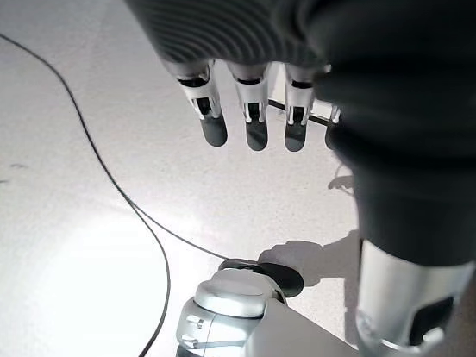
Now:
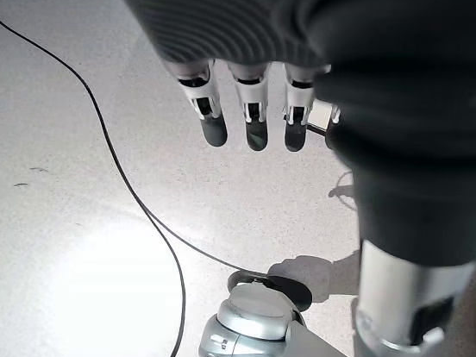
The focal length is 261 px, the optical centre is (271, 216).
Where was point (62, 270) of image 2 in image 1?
[48, 267]
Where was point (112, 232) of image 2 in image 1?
[97, 226]
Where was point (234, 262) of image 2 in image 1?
[222, 250]
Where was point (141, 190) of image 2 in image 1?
[125, 182]
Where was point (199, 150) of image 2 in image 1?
[182, 139]
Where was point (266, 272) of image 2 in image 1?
[256, 259]
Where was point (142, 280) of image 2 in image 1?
[130, 273]
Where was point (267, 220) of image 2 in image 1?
[255, 207]
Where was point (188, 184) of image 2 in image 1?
[172, 174]
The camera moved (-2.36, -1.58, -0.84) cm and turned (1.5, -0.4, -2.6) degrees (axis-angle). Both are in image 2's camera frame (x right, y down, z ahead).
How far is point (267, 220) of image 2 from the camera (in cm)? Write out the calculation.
Same point in image 1: (255, 207)
Lens distortion: small
Corrected for the turn = (255, 207) rotated by (-1.5, 0.4, 2.6) degrees = (257, 213)
Shift in x = 257 − 267 = -10 px
Pixels from centre = 257 − 271 = -14 px
Depth = (focal length × move right − pixels from centre × move ahead) / shift = (261 × (-2.36) − (-14) × (-0.84)) / (-10) = (-615.96 − 11.76) / (-10) = -627.72 / (-10) = 62.8 cm
